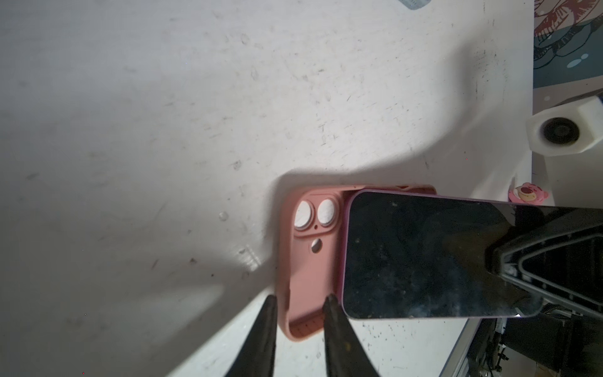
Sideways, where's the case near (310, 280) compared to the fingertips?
0.7 centimeters right

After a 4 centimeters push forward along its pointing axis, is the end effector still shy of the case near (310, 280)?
No

